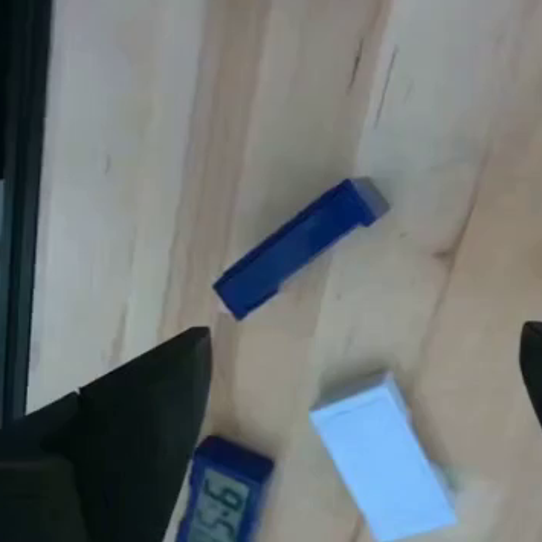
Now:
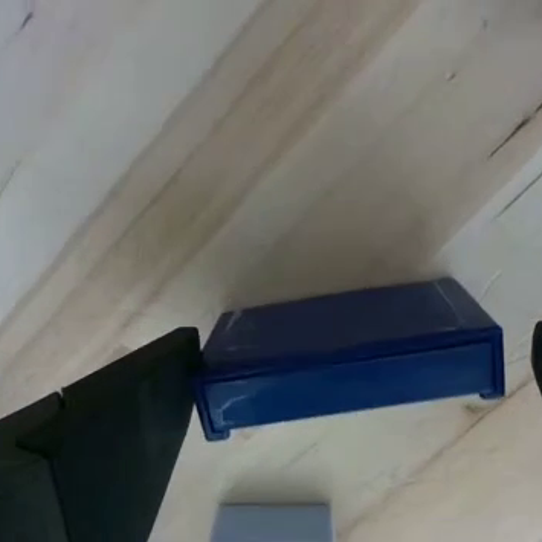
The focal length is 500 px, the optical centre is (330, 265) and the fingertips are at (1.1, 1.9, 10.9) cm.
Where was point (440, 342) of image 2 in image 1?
[324, 200]
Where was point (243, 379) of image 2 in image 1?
[235, 274]
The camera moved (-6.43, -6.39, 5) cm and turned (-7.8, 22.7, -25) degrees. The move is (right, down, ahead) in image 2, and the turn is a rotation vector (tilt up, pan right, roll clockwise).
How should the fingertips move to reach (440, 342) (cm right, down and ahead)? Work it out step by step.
Same point in image 1: (324, 200)
Lens distortion: small
Without the rotation = (324, 200) rotated by (7.8, -22.7, 25) degrees = (166, 81)
Parallax in x = 166 - 440 = -274 px
Pixels from centre = 166 - 330 = -164 px
Depth = (focal length × move right - pixels from centre × move ahead) / parallax = (500 × (-6.43) - (-164) × 5) / (-274) = (-3215 - (-820)) / (-274) = -2395 / (-274) = 8.7 cm
Right of the camera = (x - centre x) × depth / focal length = (440 - 330) × 8.7 / 500 = 1.9 cm
Down from the camera = (y - centre y) × depth / focal length = (342 - 265) × 8.7 / 500 = 1.3 cm
From the fingertips = (right, down, depth) - fingertips = (1.9, 1.3, 8.7) - (1.1, 1.9, 10.9) = (0.8, -0.6, -2.2) cm
Would closing now pinch that exact spot? maybe
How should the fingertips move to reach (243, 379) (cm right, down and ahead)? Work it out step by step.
Same point in image 1: (235, 274)
Lens distortion: small
Without the rotation = (235, 274) rotated by (7.8, -22.7, 25) degrees = (27, 105)
Parallax in y = 105 - 379 = -274 px
Pixels from centre = 105 - 265 = -160 px
Depth = (focal length × move down - pixels from centre × move ahead) / parallax = (500 × (-6.39) - (-160) × 5) / (-274) = (-3195 - (-800)) / (-274) = -2395 / (-274) = 8.7 cm
Right of the camera = (x - centre x) × depth / focal length = (243 - 330) × 8.7 / 500 = -1.5 cm
Down from the camera = (y - centre y) × depth / focal length = (379 - 265) × 8.7 / 500 = 2.0 cm
From the fingertips = (right, down, depth) - fingertips = (-1.5, 2.0, 8.7) - (1.1, 1.9, 10.9) = (-2.6, 0.1, -2.2) cm
Would closing now pinch that exact spot? maybe
